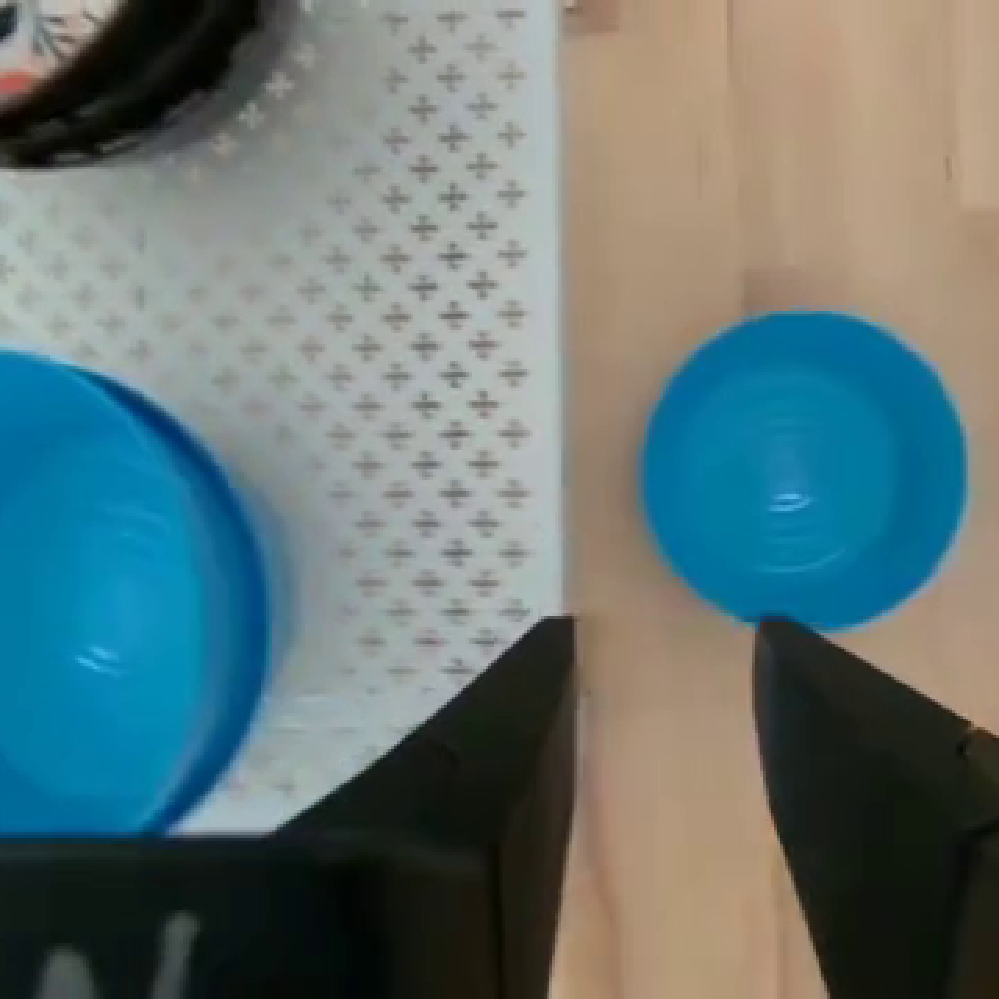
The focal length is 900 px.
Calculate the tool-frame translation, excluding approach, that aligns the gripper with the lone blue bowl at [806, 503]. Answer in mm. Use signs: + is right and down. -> +78, +70
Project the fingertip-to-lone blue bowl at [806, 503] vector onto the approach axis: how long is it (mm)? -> 254
